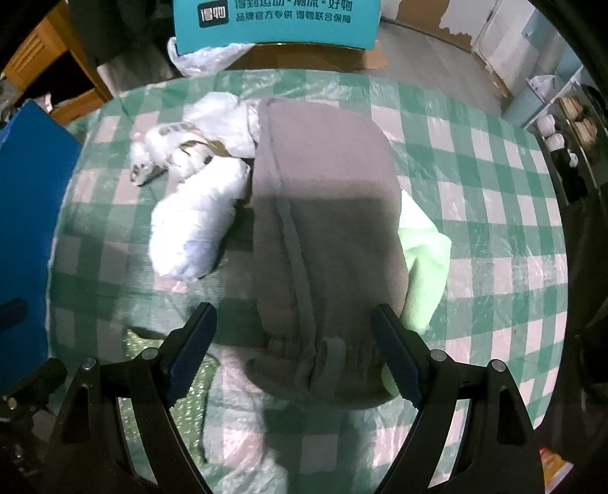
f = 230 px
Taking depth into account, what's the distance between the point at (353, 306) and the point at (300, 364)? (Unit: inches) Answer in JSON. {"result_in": 1.6}
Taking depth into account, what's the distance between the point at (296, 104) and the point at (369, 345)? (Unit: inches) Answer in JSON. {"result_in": 6.4}
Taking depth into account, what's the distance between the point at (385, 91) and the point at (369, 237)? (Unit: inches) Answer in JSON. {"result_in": 6.2}
